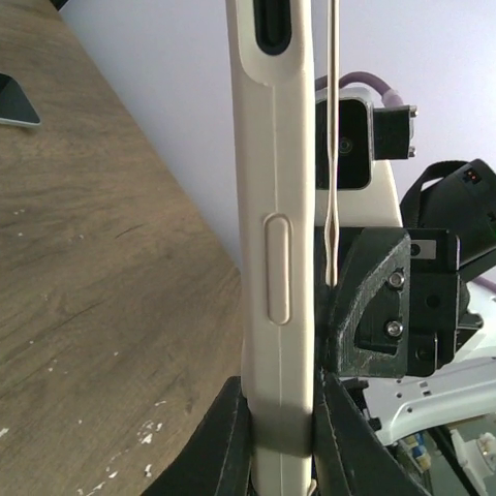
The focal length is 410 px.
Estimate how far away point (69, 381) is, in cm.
34.3
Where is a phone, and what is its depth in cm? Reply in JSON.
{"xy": [270, 38], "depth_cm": 5.9}
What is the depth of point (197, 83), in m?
0.710
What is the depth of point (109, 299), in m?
0.430
